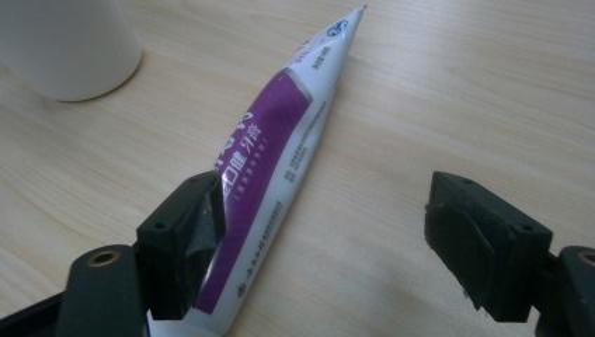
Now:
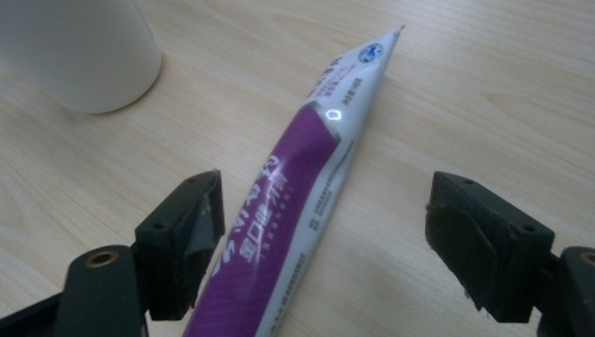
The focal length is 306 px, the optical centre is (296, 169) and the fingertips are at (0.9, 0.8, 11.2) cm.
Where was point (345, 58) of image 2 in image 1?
[315, 37]
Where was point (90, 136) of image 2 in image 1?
[68, 122]
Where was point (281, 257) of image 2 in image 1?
[256, 202]
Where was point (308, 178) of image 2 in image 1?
[282, 132]
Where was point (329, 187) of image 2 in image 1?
[303, 144]
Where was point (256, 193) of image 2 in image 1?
[230, 143]
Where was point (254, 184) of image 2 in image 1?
[229, 138]
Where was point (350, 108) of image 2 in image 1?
[320, 72]
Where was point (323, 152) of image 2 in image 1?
[296, 109]
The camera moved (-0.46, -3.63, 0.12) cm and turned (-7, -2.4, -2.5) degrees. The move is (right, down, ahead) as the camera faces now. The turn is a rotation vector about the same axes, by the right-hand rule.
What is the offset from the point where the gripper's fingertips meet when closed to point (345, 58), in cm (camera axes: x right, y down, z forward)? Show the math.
Match in image 1: (315, 37)
Lens distortion: small
Without the rotation = (315, 37) rotated by (7, 2.4, 2.5) degrees = (337, -9)
Parallax in y = -9 - 58 = -67 px
Pixels from centre = -9 - 169 = -178 px
Depth = (focal length × move down - pixels from centre × move ahead) / parallax = (306 × (-3.63) - (-178) × 0.12) / (-67) = (-1110.78 - (-21.36)) / (-67) = -1089.42 / (-67) = 16.3 cm
Right of the camera = (x - centre x) × depth / focal length = (345 - 296) × 16.3 / 306 = 2.6 cm
Down from the camera = (y - centre y) × depth / focal length = (58 - 169) × 16.3 / 306 = -5.9 cm
Offset = (right, down, depth) - fingertips = (2.6, -5.9, 16.3) - (0.9, 0.8, 11.2) = (1.7, -6.7, 5.1) cm
Between the fingers? no
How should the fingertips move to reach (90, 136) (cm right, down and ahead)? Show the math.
Match in image 1: (68, 122)
Lens distortion: small
Without the rotation = (68, 122) rotated by (7, 2.4, 2.5) degrees = (84, 75)
Parallax in y = 75 - 136 = -61 px
Pixels from centre = 75 - 169 = -94 px
Depth = (focal length × move down - pixels from centre × move ahead) / parallax = (306 × (-3.63) - (-94) × 0.12) / (-61) = (-1110.78 - (-11.28)) / (-61) = -1099.5 / (-61) = 18.0 cm
Right of the camera = (x - centre x) × depth / focal length = (90 - 296) × 18.0 / 306 = -12.1 cm
Down from the camera = (y - centre y) × depth / focal length = (136 - 169) × 18.0 / 306 = -1.9 cm
Offset = (right, down, depth) - fingertips = (-12.1, -1.9, 18.0) - (0.9, 0.8, 11.2) = (-13.0, -2.7, 6.8) cm
Between the fingers? no
